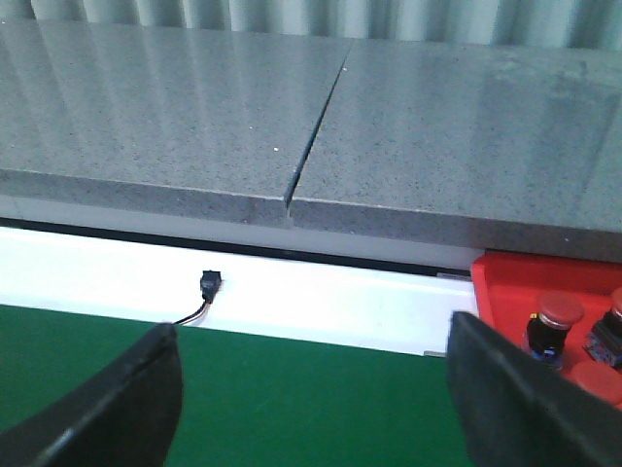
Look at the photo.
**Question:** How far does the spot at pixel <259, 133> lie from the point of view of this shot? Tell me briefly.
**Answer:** The spot at pixel <259, 133> is at a depth of 25.3 in.

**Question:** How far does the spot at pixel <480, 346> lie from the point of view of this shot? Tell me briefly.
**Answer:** The spot at pixel <480, 346> is at a depth of 3.7 in.

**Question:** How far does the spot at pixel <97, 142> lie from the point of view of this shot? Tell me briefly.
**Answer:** The spot at pixel <97, 142> is at a depth of 24.4 in.

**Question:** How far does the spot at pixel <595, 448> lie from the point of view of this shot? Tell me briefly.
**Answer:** The spot at pixel <595, 448> is at a depth of 2.4 in.

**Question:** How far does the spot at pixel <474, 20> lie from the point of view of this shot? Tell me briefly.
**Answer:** The spot at pixel <474, 20> is at a depth of 38.2 in.

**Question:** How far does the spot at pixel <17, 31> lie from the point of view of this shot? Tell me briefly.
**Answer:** The spot at pixel <17, 31> is at a depth of 40.6 in.

